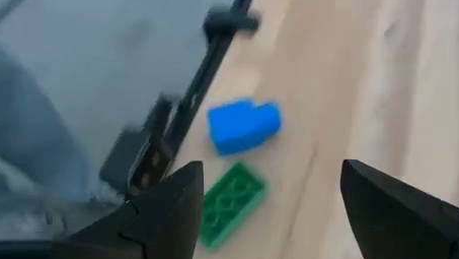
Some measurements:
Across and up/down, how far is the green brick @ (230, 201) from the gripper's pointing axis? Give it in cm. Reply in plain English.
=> In the gripper frame, pointing the fingers straight at the green brick @ (230, 201) calls for a shift of 1.8 cm left and 8.6 cm down.
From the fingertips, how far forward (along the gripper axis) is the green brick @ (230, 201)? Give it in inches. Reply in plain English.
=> Moving straight along its axis, the tool tip reaches the level of the green brick @ (230, 201) after 4.2 in.
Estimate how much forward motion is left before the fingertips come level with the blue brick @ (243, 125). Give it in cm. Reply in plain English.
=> In the gripper's forward direction, the gap from the tips to the blue brick @ (243, 125) measures 14.6 cm.
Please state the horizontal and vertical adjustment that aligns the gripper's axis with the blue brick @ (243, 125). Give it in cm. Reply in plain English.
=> To line the gripper up with the blue brick @ (243, 125) in its own frame, it should move 0.8 cm left and 4.2 cm down.
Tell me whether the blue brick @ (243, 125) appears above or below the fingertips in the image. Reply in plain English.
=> The blue brick @ (243, 125) appears above the fingertips in the image.
